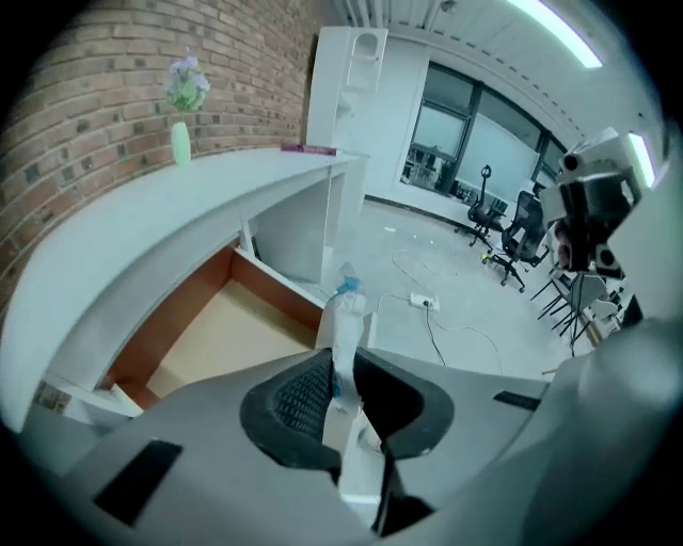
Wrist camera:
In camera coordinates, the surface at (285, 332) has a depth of 380 millimetres.
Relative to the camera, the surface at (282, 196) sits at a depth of 370 millimetres.
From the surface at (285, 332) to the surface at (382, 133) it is 3316 millimetres.
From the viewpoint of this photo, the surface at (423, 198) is 2870 millimetres away.
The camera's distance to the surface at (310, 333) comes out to 412 millimetres.
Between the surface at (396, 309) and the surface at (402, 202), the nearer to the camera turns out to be the surface at (396, 309).
